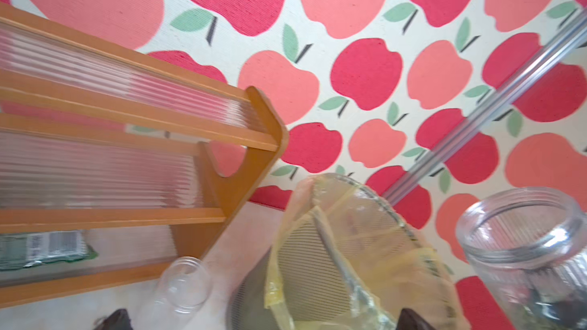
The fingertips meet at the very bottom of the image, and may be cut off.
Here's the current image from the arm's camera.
(1) What's the straight-line gap from fingertip to the green packet?
A: 38.1 centimetres
B: 18.3 centimetres
C: 79.4 centimetres
Solution: A
